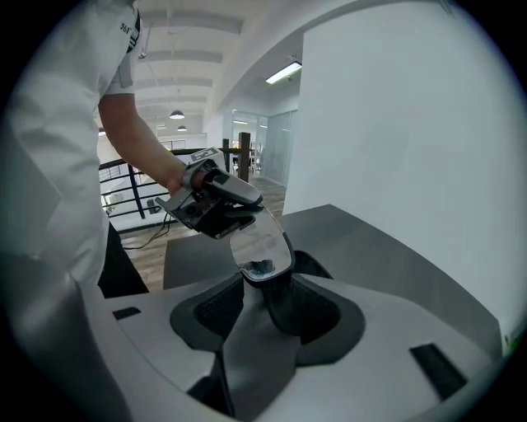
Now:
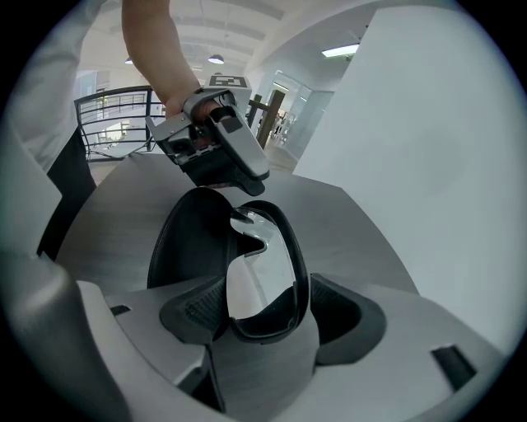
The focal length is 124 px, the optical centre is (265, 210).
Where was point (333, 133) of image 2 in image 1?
[305, 162]
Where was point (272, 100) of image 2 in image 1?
[241, 143]
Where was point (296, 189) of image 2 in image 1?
[299, 221]
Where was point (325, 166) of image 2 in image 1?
[308, 189]
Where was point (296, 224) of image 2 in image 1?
[311, 245]
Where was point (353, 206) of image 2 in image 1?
[341, 213]
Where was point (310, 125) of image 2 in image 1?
[278, 148]
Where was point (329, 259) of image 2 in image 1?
[338, 257]
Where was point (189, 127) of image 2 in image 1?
moved
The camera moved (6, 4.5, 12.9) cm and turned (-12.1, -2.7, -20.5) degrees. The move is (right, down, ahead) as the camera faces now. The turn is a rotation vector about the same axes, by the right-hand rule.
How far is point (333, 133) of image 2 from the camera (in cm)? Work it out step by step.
Match in image 1: (305, 162)
Lens distortion: too large to triangulate
Estimated depth ≈ 50.0 cm
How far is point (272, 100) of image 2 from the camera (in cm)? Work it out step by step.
Match in image 1: (241, 143)
Lens distortion: too large to triangulate
Estimated depth ≈ 115.9 cm
